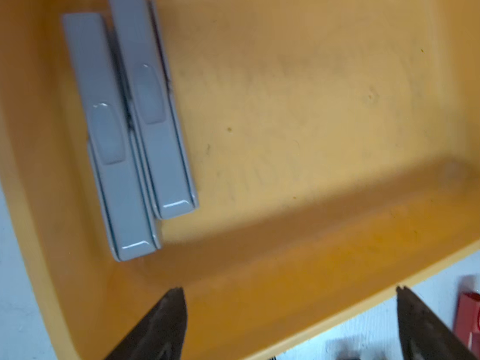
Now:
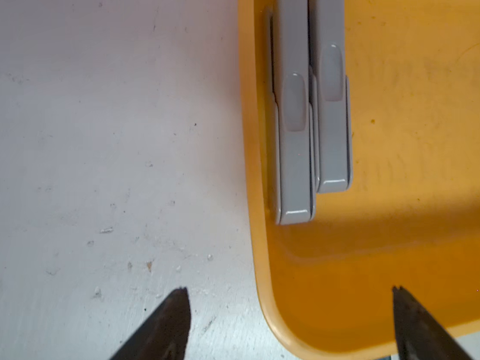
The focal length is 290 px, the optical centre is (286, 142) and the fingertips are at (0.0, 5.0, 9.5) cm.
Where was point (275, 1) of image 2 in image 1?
[62, 29]
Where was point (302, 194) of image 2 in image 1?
[137, 226]
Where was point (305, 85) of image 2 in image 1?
[117, 113]
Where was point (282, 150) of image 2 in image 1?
[103, 186]
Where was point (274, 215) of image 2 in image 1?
[109, 254]
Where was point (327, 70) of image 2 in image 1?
[143, 92]
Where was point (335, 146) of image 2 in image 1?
[168, 168]
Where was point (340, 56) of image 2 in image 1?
[155, 75]
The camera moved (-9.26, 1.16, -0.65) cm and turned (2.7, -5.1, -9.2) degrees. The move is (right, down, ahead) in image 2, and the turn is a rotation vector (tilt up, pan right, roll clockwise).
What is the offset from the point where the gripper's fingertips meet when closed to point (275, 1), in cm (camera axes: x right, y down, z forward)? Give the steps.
Same point in image 1: (62, 29)
Lens distortion: small
With the camera's turn undone = (62, 29) rotated by (-2.7, 5.1, 9.2) degrees = (122, 21)
Disparity in x = 122 - 275 = -153 px
Pixels from centre = 122 - 286 = -164 px
Depth = (focal length × move right - pixels from centre × move ahead) / disparity = (290 × (-9.26) - (-164) × (-0.65)) / (-153) = (-2685.4 - 106.6) / (-153) = -2792 / (-153) = 18.2 cm
Right of the camera ≈ -0.7 cm
Down from the camera ≈ -8.3 cm
From the fingertips = (right, down, depth) - fingertips = (-0.7, -8.3, 18.2) - (0.0, 5.0, 9.5) = (-0.7, -13.3, 8.7) cm
Between the fingers? no
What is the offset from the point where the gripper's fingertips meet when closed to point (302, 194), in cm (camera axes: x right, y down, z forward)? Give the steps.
Same point in image 1: (137, 226)
Lens distortion: small
With the camera's turn undone = (137, 226) rotated by (-2.7, 5.1, 9.2) degrees = (155, 215)
Disparity in x = 155 - 302 = -147 px
Pixels from centre = 155 - 286 = -131 px
Depth = (focal length × move right - pixels from centre × move ahead) / disparity = (290 × (-9.26) - (-131) × (-0.65)) / (-147) = (-2685.4 - 85.15) / (-147) = -2770.55 / (-147) = 18.8 cm
Right of the camera ≈ 1.0 cm
Down from the camera ≈ 3.2 cm
From the fingertips = (right, down, depth) - fingertips = (1.0, 3.2, 18.8) - (0.0, 5.0, 9.5) = (1.0, -1.8, 9.3) cm
Between the fingers? no
